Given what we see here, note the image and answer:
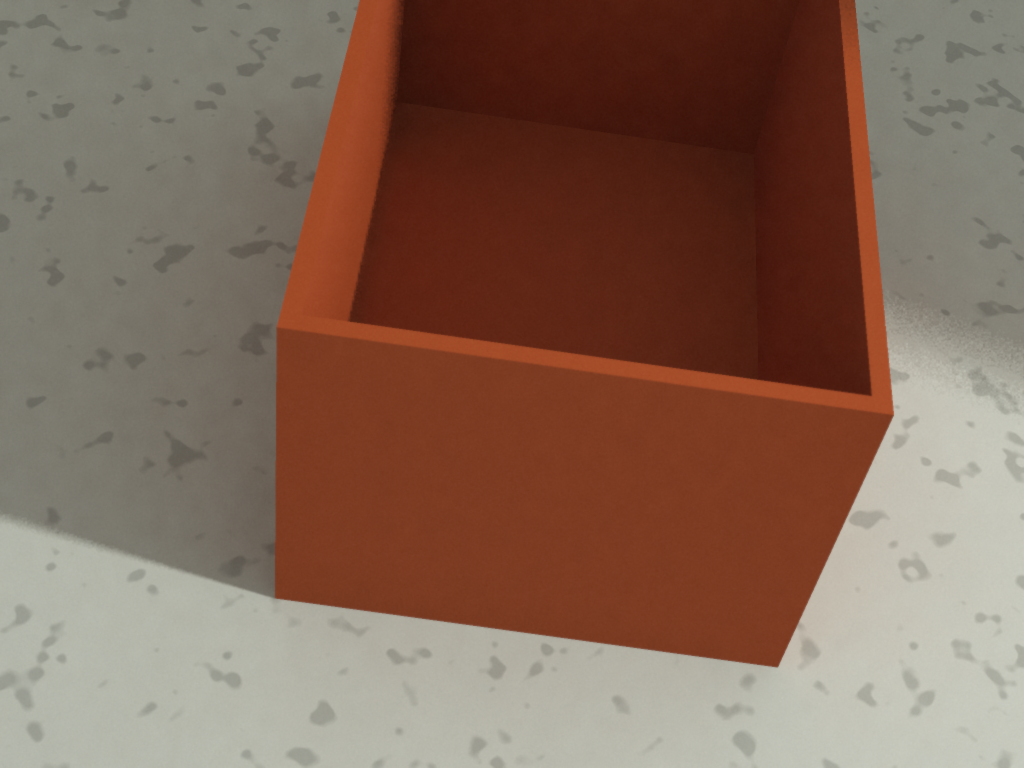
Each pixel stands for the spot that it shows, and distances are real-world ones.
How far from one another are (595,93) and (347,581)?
16.3cm

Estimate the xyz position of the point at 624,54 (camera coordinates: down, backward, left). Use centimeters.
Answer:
(-8.4, -40.9, -2.9)

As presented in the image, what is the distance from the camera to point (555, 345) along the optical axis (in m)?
0.375

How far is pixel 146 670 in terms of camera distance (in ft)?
1.020

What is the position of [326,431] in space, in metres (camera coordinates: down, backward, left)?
(0.008, -0.283, 0.033)

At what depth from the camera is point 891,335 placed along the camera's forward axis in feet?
1.295

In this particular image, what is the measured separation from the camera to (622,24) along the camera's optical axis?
402mm

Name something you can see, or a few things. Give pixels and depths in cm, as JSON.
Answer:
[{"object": "bin", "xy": [596, 245], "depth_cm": 39.9}]

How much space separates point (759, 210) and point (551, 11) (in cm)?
7.3

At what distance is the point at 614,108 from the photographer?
42.2 cm

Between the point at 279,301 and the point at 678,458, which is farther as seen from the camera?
the point at 279,301

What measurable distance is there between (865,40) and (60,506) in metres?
0.275

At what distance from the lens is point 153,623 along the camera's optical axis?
31.8cm

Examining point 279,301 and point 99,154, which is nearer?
point 279,301

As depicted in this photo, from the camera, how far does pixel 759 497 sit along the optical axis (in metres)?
0.287

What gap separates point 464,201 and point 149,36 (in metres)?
0.105

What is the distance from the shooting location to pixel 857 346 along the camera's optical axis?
284 mm

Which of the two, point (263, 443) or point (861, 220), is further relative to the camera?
point (263, 443)
